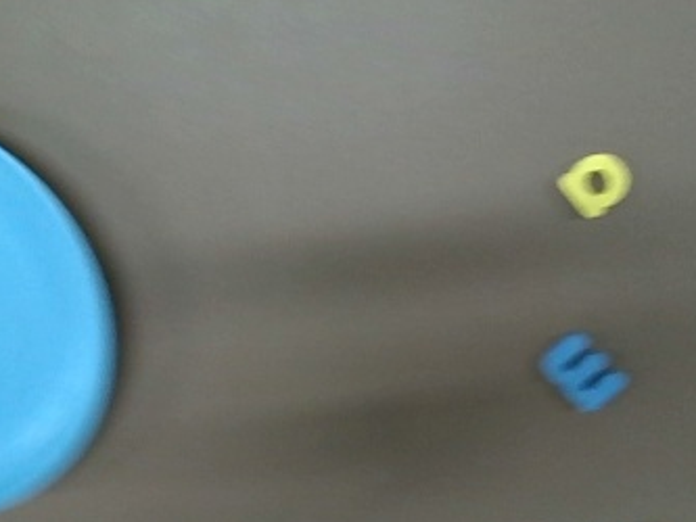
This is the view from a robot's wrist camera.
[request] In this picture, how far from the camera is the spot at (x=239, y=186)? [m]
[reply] 0.379
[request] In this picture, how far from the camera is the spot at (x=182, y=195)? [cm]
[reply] 38.0
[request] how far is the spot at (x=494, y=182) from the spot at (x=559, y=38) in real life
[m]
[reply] 0.067
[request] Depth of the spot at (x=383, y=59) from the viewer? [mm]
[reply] 370
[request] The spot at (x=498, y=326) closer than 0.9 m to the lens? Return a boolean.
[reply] true
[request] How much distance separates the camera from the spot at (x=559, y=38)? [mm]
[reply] 368
